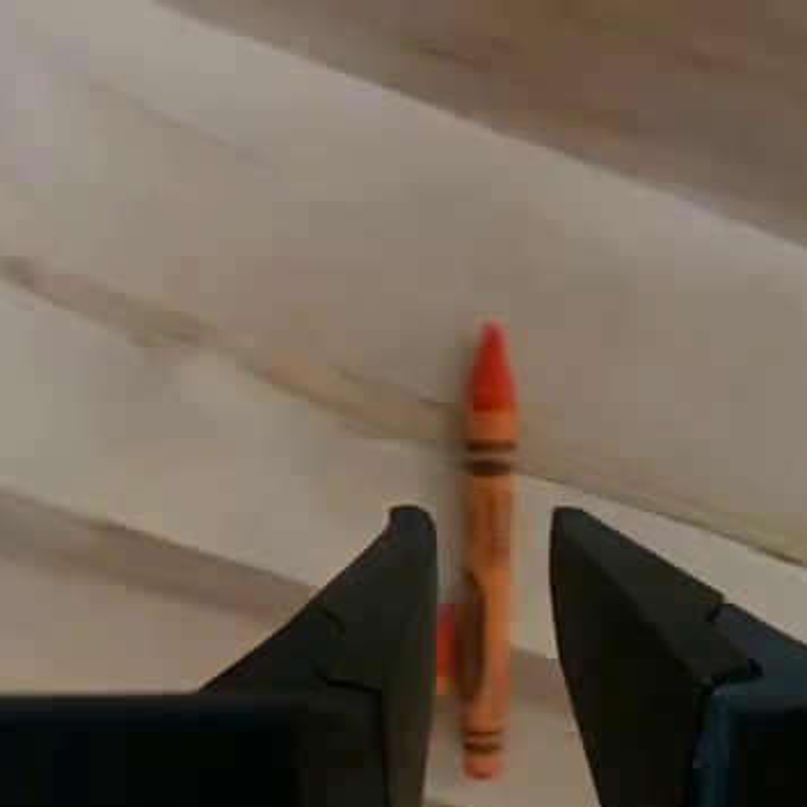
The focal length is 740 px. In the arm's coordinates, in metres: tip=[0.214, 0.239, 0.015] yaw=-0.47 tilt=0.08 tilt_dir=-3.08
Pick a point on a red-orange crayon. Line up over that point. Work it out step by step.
Red-orange crayon: pixel (481, 549)
Spot straight below the gripper: (503, 475)
Offset right in the image ≈ -0.003 m
Offset up in the image ≈ -0.015 m
Image right, in the arm's axes = (cos(yaw), sin(yaw)) = (cos(-0.47), sin(-0.47)) = (0.892, -0.453)
Image up, in the arm's axes = (-sin(yaw), cos(yaw)) = (0.453, 0.892)
Move = offset right × image right + offset up × image up = -0.003 × (0.892, -0.453) + (-0.015) × (0.453, 0.892) = (-0.009, -0.012) m
New position = tip + move = (0.214, 0.239) + (-0.009, -0.012) = (0.205, 0.227) m
Distance to move = √((-0.009)² + (-0.012)²) = 0.015 m
Already lined up (within 0.02 m)? 0.015 < 0.02, so yes
